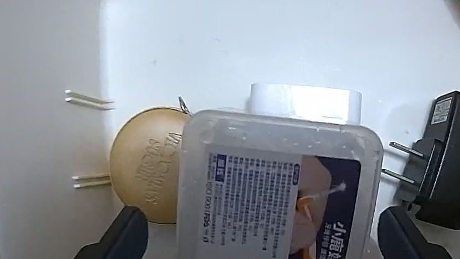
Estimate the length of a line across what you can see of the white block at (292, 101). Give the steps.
Real span ≈ 4.4 cm
Endpoints: (250, 97), (360, 108)
Span in pixels = √((360 - 250)² + (108 - 97)²) = 111 px
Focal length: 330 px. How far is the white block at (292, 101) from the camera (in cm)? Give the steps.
Depth = focal length · real span / span in pixels = 330 · 4.4 / 111 = 13.1 cm
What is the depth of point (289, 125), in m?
0.089
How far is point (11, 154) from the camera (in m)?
0.088
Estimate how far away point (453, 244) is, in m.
0.141
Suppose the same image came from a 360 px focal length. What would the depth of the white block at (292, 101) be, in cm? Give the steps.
Depth = focal length · real span / span in pixels = 360 · 4.4 / 111 = 14.3 cm
